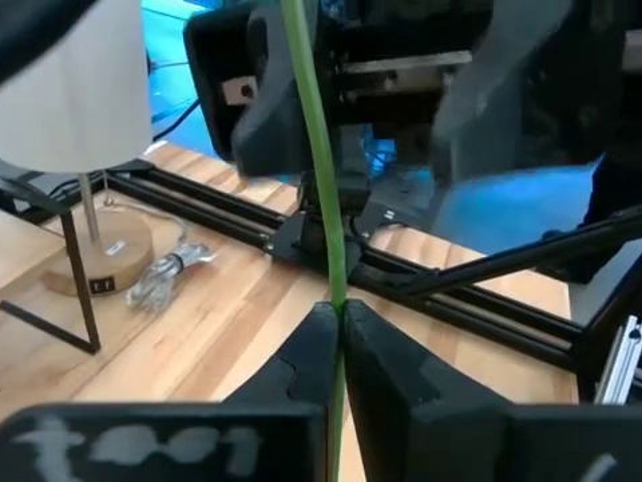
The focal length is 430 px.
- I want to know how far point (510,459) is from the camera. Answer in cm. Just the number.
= 3.7
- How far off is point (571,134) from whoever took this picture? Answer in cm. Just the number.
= 12.4
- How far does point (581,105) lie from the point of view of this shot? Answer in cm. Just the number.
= 12.1
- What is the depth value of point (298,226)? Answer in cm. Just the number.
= 64.9
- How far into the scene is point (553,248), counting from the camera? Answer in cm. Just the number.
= 48.6
